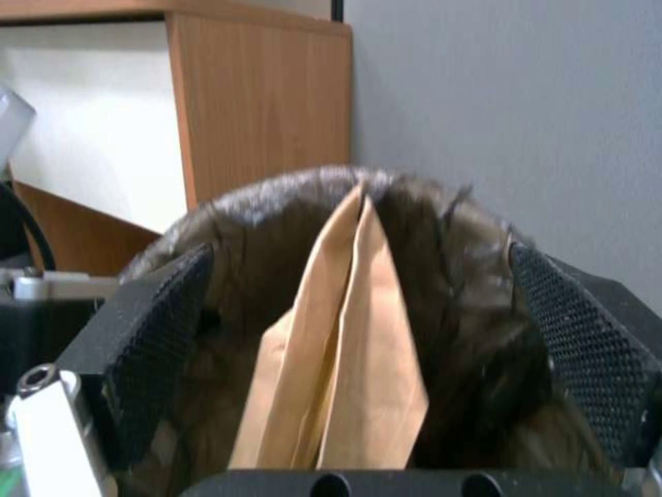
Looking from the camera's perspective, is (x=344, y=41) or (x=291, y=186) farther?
(x=344, y=41)

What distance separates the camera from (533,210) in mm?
422

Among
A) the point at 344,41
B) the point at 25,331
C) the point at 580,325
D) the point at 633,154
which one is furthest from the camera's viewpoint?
the point at 344,41

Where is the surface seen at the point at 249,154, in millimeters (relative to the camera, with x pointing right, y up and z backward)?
(-79, 67, -325)

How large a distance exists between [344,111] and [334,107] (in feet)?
0.109

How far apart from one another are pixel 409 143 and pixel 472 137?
0.277ft

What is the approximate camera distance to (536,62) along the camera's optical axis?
0.367 metres

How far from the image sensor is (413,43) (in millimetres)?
426

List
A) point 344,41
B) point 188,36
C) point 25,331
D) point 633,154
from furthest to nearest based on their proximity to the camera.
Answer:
point 344,41
point 633,154
point 188,36
point 25,331

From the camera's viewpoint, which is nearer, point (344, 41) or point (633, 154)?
point (633, 154)

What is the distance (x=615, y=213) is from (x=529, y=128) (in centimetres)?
11.9

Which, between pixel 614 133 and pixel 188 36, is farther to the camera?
pixel 614 133

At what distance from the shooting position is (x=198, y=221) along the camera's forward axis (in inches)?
6.24

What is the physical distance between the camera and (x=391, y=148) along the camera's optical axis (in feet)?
1.608

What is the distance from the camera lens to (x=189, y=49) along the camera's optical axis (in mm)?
251

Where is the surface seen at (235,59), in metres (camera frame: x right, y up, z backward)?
(-0.083, 0.122, -0.292)

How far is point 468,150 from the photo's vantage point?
43.6 centimetres

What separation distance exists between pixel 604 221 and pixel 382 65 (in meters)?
0.306

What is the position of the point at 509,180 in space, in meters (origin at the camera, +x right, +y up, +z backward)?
(0.227, 0.063, -0.424)

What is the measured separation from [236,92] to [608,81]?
1.228 feet

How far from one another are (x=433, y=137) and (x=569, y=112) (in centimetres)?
15.2

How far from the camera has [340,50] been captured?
0.449 meters

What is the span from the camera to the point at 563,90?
1.196 ft
